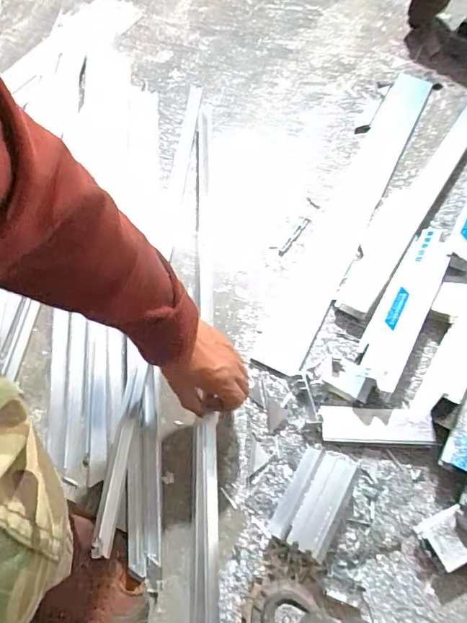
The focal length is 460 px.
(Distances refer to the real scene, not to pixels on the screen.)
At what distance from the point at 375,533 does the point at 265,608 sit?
160 mm

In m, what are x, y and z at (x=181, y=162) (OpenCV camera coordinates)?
(-0.090, -0.259, 0.795)

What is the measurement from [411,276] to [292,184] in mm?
267

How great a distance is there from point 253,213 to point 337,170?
172mm

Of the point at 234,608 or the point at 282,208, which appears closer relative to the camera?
the point at 234,608

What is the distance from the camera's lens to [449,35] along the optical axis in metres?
0.839

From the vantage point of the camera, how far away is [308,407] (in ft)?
1.932

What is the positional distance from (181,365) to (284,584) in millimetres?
238

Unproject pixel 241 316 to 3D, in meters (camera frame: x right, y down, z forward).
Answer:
(0.012, 0.008, 0.660)

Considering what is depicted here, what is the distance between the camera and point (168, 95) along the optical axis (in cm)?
86.9

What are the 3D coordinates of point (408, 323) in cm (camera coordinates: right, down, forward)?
(22.4, 1.5, 58.4)

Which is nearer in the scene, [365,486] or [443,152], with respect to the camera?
[365,486]

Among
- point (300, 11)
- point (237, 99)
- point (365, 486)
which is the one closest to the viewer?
point (365, 486)

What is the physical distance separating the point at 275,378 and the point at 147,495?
8.53 inches

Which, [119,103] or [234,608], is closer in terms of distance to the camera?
[234,608]

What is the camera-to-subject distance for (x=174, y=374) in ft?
1.626

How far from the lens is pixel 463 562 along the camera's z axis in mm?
493

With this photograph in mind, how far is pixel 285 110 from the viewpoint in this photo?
846 mm

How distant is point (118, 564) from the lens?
49.4 cm

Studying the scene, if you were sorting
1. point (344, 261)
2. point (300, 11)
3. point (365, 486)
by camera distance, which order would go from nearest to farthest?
point (365, 486) < point (344, 261) < point (300, 11)

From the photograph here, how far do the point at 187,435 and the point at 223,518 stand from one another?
0.106m

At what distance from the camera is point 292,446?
56.5 cm

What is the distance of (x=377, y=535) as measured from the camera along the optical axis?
52.0 cm
